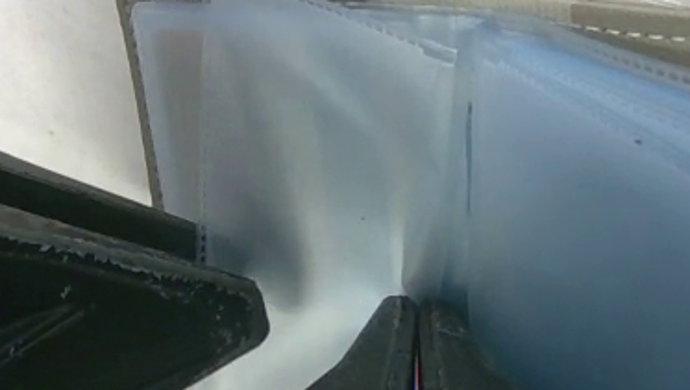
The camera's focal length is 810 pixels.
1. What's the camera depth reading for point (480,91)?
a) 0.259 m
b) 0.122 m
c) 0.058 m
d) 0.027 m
b
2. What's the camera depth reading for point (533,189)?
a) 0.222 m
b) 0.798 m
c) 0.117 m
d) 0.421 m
c
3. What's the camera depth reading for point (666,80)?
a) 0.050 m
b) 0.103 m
b
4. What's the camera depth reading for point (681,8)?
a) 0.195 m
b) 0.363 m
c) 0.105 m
c
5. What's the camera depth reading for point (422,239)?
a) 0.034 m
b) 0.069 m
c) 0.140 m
c
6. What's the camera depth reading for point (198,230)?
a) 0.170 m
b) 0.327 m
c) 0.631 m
a
